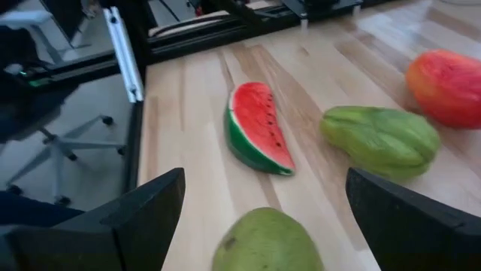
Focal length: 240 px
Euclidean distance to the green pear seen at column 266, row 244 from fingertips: 50mm.
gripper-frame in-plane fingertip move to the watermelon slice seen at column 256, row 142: 4mm right, 38mm down.
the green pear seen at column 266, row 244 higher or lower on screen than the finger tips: Lower.
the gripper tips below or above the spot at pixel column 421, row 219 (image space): Above.
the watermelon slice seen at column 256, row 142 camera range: 249mm.
